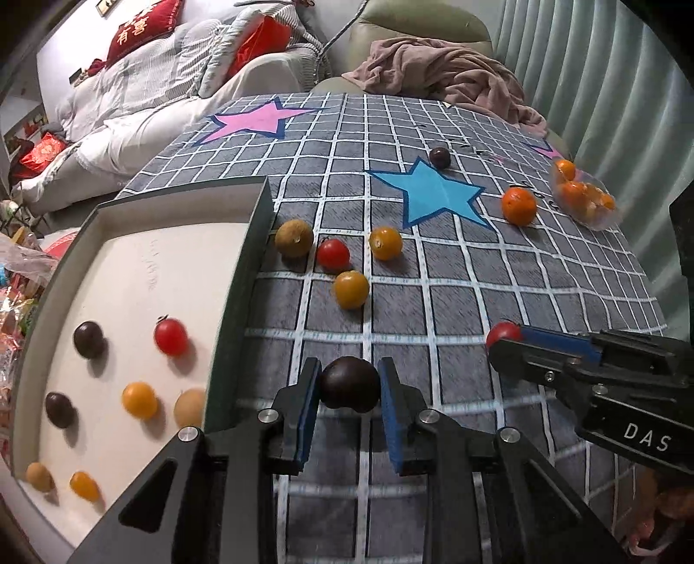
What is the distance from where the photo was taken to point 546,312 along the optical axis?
16.7 centimetres

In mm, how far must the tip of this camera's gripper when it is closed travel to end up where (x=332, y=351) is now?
19

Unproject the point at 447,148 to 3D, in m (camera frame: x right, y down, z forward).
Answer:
(0.134, -0.204, 0.309)

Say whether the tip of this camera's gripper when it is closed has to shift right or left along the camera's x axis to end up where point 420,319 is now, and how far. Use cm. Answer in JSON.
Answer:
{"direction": "right", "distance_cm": 4.4}

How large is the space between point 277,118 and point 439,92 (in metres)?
0.679

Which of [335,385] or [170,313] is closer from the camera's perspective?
[335,385]

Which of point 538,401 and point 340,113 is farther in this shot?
point 340,113

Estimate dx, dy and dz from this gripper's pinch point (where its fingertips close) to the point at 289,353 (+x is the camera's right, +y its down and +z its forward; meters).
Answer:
(-0.034, -0.003, 0.014)

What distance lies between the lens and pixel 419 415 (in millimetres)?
79

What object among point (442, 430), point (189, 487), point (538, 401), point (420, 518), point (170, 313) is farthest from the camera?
point (170, 313)

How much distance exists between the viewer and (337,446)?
0.118 m

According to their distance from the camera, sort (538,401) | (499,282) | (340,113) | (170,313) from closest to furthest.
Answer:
(538,401), (170,313), (499,282), (340,113)

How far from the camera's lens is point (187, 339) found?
132 mm

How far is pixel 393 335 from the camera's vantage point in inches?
6.06

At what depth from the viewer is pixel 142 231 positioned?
19.3cm

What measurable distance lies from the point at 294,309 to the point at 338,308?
27mm

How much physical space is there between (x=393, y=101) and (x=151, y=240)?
1.610ft

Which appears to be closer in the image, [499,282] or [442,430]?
[442,430]

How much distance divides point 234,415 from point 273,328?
5.6 centimetres

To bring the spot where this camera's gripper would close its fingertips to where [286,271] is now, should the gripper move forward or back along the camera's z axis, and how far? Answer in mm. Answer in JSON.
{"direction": "forward", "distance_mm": 46}

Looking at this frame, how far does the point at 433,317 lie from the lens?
162 mm

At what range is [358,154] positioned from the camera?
0.905 feet

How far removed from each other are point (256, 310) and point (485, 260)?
17.3 cm

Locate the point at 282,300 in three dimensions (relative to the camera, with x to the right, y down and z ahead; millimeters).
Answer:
(-42, 2, 164)

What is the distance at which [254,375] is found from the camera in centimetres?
13.5

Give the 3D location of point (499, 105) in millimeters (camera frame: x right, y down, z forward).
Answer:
(495, -635, 616)

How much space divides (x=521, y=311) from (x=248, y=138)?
0.377m
